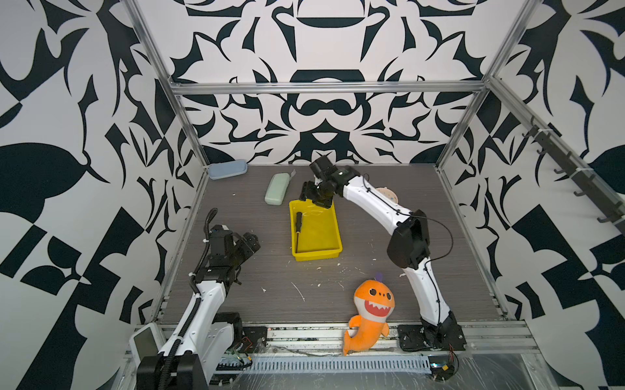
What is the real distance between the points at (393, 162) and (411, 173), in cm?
10.6
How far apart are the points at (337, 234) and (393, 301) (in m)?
0.282
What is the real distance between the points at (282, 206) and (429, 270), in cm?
64.3
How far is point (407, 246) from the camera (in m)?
0.565
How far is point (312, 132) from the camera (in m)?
1.155
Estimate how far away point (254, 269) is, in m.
0.899
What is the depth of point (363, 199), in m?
0.635
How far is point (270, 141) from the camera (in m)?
1.175
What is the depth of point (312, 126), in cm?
111.6
